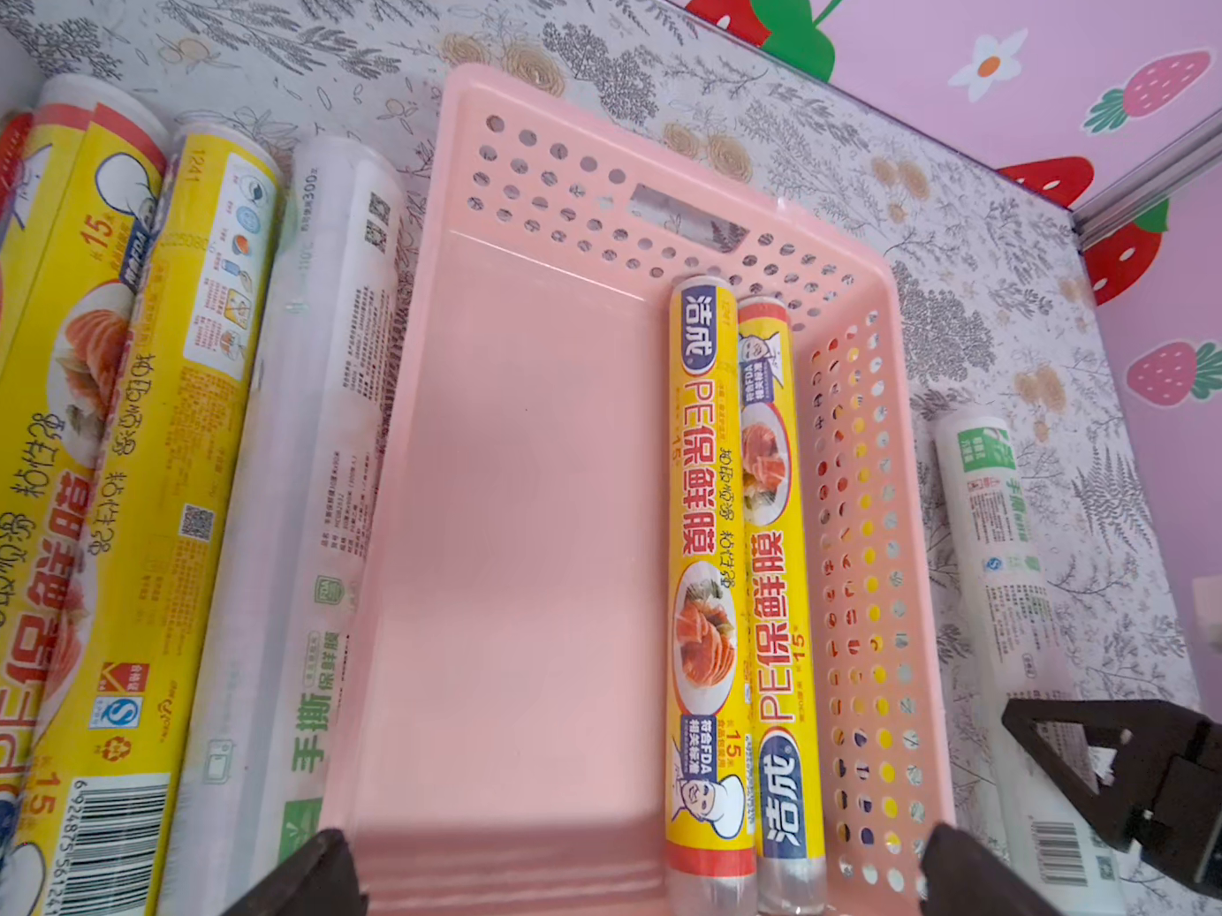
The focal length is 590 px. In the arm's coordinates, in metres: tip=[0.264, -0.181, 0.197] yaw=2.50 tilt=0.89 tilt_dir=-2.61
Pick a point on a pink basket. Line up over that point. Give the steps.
Pink basket: at (497, 775)
Where the gripper would land: (463, 776)
Offset right in the image ≈ 0.014 m
Offset up in the image ≈ 0.000 m
Image right, in the arm's axes = (cos(yaw), sin(yaw)) = (cos(2.50), sin(2.50)) = (-0.801, 0.598)
Image up, in the arm's axes = (-sin(yaw), cos(yaw)) = (-0.598, -0.801)
Move = offset right · image right + offset up · image up = 0.014 · (-0.801, 0.598) + 0.000 · (-0.598, -0.801) = (-0.011, 0.008) m
New position = tip + move = (0.264, -0.181) + (-0.011, 0.008) = (0.253, -0.173) m
Length of the move = √((-0.011)² + 0.008²) = 0.014 m
Lined up before the move (within 0.02 m)? 0.014 < 0.02, so yes
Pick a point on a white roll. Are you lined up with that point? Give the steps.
White roll: at (1062, 859)
Where the gripper would land: (463, 776)
Offset right in the image ≈ 0.333 m
Offset up in the image ≈ -0.050 m
Image right, in the arm's axes = (cos(yaw), sin(yaw)) = (cos(2.50), sin(2.50)) = (-0.801, 0.598)
Image up, in the arm's axes = (-sin(yaw), cos(yaw)) = (-0.598, -0.801)
Move = offset right · image right + offset up · image up = 0.333 · (-0.801, 0.598) + (-0.050) · (-0.598, -0.801) = (-0.237, 0.239) m
New position = tip + move = (0.264, -0.181) + (-0.237, 0.239) = (0.027, 0.058) m
Length of the move = √((-0.237)² + 0.239²) = 0.337 m
Lined up (within 0.02 m)? 0.337 ≥ 0.02, so no
